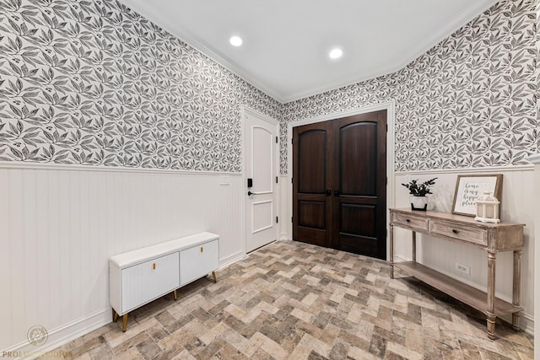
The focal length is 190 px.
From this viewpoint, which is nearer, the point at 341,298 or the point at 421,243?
the point at 341,298

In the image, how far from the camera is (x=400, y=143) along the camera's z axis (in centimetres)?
258

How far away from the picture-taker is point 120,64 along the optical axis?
64.7 inches

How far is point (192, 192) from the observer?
87.7 inches

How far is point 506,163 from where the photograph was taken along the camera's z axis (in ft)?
5.32

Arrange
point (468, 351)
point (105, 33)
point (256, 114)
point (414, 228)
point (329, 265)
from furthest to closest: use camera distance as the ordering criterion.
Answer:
1. point (256, 114)
2. point (329, 265)
3. point (414, 228)
4. point (105, 33)
5. point (468, 351)

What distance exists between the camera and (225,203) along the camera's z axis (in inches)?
103

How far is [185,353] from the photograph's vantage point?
1.28 m

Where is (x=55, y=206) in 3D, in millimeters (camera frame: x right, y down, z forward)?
(-1485, 187, 1341)

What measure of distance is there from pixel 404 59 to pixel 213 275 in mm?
3533

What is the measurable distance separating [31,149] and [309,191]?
3.13 metres

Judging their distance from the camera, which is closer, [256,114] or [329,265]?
[329,265]

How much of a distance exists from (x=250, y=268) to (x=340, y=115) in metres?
2.63

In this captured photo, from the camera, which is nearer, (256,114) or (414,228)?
(414,228)

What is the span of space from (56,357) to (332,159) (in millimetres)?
3377

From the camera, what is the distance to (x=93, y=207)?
1.51 metres

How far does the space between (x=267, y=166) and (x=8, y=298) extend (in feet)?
9.43

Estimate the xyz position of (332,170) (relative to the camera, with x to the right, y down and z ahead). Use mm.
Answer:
(1012, -149, 3123)

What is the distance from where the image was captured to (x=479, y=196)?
1704mm

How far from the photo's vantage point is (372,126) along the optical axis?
280 centimetres

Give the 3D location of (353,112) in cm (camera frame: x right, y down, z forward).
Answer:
(128, -103, 296)

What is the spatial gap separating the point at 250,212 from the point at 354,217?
160 centimetres

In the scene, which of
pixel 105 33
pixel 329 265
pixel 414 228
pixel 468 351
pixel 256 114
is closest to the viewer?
pixel 468 351
